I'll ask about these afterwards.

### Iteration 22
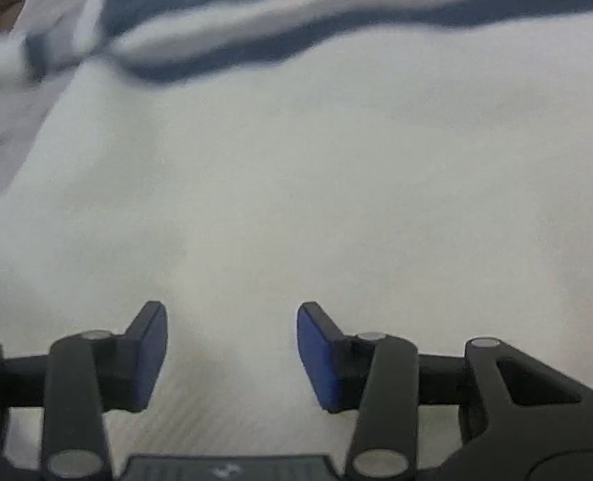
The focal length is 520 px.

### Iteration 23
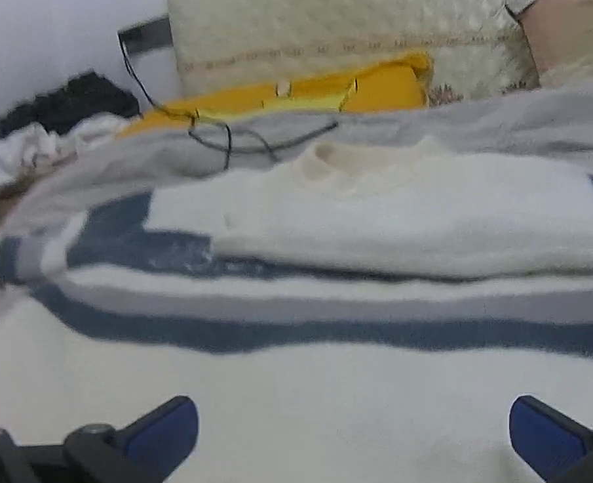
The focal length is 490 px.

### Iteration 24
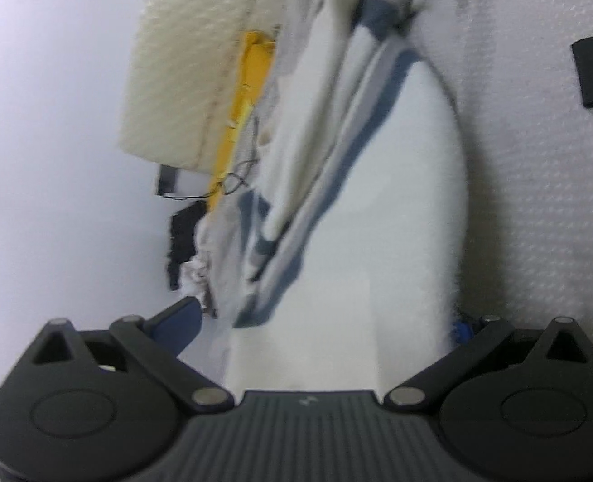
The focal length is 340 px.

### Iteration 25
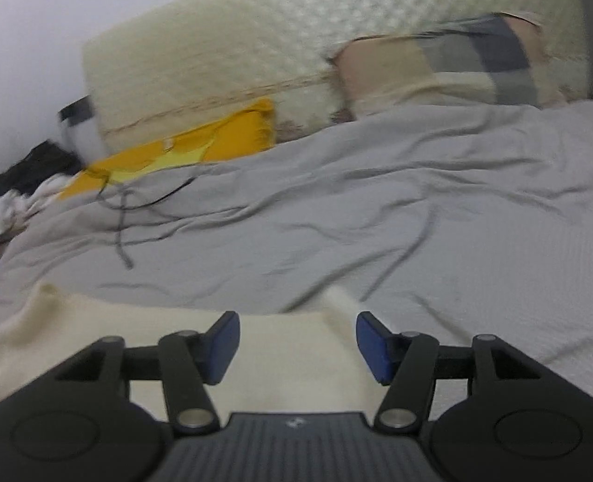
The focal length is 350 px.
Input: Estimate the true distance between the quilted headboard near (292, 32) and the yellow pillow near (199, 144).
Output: 45.2 centimeters.
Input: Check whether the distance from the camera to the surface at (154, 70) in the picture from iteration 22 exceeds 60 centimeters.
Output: No.
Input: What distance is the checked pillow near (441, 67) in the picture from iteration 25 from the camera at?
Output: 76.8 centimeters.
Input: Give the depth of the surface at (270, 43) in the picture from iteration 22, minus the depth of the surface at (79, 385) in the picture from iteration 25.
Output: 25.8 centimeters.
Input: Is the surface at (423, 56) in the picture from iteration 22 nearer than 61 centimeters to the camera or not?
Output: Yes.
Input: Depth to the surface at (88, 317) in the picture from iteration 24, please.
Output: 136.4 centimeters.
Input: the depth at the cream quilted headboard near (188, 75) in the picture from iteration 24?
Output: 103.7 centimeters.
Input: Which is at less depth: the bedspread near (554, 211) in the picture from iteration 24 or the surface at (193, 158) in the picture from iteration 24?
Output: The bedspread near (554, 211) in the picture from iteration 24.
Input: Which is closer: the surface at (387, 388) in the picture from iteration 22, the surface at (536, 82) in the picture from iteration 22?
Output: The surface at (387, 388) in the picture from iteration 22.
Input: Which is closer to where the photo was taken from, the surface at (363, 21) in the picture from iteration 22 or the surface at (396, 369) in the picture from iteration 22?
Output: The surface at (396, 369) in the picture from iteration 22.
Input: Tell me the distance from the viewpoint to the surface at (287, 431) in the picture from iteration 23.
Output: 20.2 centimeters.
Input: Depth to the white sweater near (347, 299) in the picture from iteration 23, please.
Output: 30.1 centimeters.
